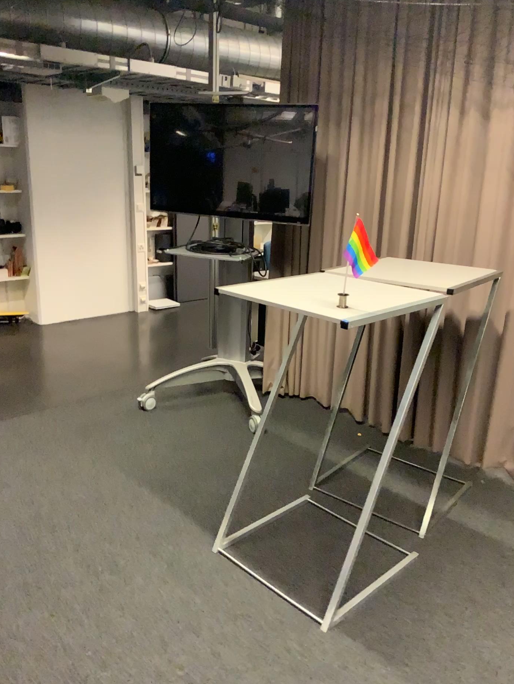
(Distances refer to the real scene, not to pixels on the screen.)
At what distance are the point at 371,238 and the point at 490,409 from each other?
1.16m

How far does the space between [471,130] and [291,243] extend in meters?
1.29

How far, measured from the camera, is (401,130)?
10.2 ft

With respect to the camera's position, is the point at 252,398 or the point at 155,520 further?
the point at 252,398

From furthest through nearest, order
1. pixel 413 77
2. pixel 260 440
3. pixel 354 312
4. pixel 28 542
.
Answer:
pixel 260 440
pixel 413 77
pixel 28 542
pixel 354 312

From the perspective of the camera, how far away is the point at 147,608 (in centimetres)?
210

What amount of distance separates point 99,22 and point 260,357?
257cm

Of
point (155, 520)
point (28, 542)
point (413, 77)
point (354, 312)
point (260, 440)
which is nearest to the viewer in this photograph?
point (354, 312)

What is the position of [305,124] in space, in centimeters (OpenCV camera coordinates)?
(27, -122, 328)

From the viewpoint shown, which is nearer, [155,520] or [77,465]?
[155,520]

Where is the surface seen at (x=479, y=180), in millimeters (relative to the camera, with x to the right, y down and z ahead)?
(1087, -791, 2860)

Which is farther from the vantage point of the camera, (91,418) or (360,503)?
(91,418)

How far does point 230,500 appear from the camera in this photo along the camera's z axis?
2512mm

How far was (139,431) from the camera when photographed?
3.46 m

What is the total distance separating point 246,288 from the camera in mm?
2089

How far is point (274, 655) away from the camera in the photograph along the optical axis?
193 cm

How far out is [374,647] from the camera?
6.43 feet

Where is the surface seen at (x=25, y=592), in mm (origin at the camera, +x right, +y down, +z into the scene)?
(-837, 905, 2143)

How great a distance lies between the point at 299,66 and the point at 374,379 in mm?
1927

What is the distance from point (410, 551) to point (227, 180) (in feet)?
7.50

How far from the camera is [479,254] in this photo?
9.60ft

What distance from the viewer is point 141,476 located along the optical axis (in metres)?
2.97

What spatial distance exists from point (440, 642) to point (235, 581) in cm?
75
